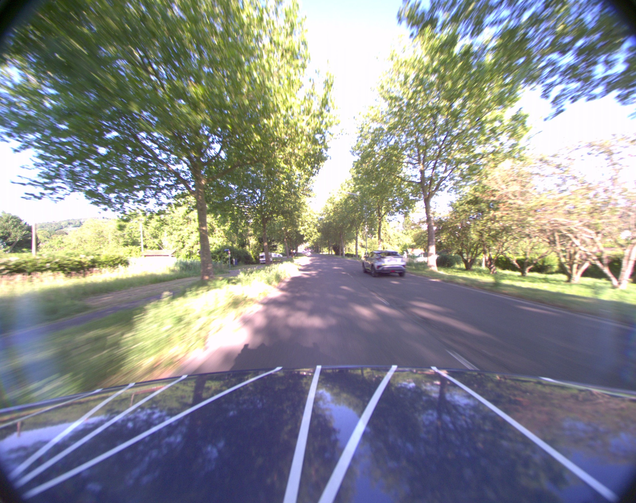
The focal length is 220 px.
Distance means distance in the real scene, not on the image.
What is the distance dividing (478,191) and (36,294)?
3201cm

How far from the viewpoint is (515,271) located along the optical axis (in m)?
23.9

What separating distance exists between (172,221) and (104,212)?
85.8ft

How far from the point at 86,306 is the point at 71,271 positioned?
1284 centimetres

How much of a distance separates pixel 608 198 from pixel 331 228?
4880 centimetres

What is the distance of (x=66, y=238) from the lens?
51.9 metres

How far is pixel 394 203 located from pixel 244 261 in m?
32.2

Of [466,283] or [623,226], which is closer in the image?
[466,283]

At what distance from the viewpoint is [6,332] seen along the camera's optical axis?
8.03 m

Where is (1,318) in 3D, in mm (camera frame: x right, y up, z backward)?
(-12369, -2492, -8680)

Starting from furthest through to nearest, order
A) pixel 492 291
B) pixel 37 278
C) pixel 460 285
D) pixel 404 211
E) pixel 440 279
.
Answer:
pixel 404 211, pixel 37 278, pixel 440 279, pixel 460 285, pixel 492 291

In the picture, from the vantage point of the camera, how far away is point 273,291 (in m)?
9.58

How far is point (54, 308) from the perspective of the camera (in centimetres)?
1030

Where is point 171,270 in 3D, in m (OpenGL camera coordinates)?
(-17.05, -1.88, -25.84)

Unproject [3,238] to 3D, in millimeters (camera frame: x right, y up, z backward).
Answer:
(-81368, 3999, -57533)

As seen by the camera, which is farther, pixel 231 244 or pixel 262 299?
pixel 231 244

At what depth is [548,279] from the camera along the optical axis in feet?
55.6

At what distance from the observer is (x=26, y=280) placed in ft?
52.6

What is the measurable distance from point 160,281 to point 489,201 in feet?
102

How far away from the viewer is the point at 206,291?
908 centimetres

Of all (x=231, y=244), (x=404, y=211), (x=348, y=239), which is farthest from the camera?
(x=348, y=239)

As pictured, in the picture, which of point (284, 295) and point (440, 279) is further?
point (440, 279)

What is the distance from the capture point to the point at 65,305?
36.8 ft
